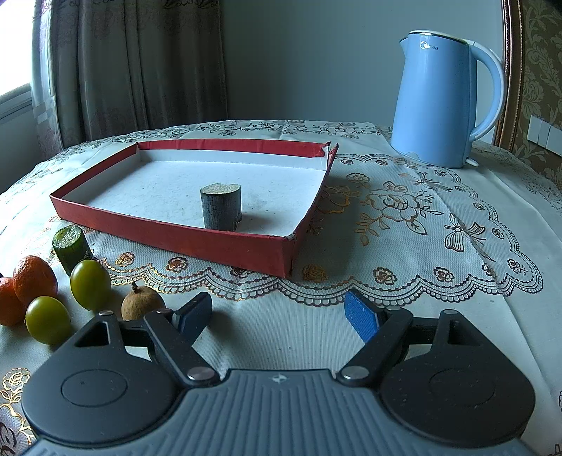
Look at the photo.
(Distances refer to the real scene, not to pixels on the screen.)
So how far is the spot at pixel x=464, y=240 from the spot at pixel x=256, y=76?
about 1161 mm

In this picture, how far from the camera is the spot at pixel x=65, y=321?
about 123 mm

I'm trying to tell which is farther from the camera, the spot at pixel x=289, y=293 or the spot at pixel x=188, y=348.
the spot at pixel x=289, y=293

What is the distance between the camera and the spot at pixel x=464, y=240?
about 202 mm

What's the camera's distance to the spot at pixel x=237, y=180?
about 294 mm

How far would I have to move to get from the spot at pixel x=237, y=180 to the spot at pixel x=284, y=159 in a straight line?
about 66 mm

How far off is the spot at pixel x=256, y=76 from whoever took this picture?
about 1061 mm

How far away does the spot at pixel x=284, y=159 sit from the point where this was shot?
about 315 mm

